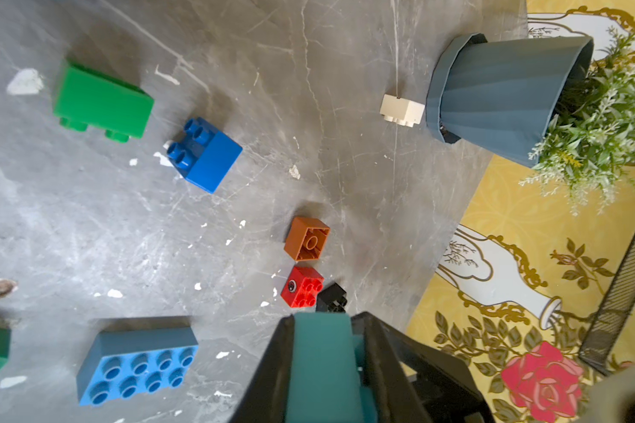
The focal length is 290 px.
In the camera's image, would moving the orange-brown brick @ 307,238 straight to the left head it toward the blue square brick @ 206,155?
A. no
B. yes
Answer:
B.
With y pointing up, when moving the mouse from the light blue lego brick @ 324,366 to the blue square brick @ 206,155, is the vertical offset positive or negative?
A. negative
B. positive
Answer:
B.
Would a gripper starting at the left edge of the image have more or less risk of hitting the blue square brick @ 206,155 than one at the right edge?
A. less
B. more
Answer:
B.
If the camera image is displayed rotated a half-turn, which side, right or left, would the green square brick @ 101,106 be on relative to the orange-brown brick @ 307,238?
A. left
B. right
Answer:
B.
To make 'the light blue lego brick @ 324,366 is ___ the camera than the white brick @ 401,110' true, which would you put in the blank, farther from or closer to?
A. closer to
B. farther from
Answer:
A.
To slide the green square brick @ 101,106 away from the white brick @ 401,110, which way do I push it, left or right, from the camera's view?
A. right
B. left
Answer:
B.
